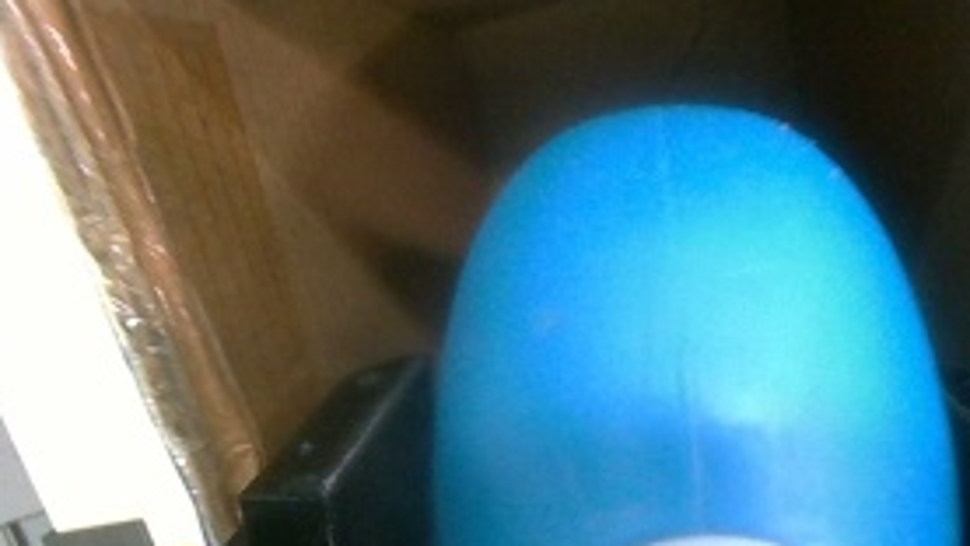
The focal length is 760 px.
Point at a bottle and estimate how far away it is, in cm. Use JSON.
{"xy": [698, 509], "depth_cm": 6.7}
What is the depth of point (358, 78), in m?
0.131
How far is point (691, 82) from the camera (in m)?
0.203
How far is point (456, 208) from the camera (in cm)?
17.7
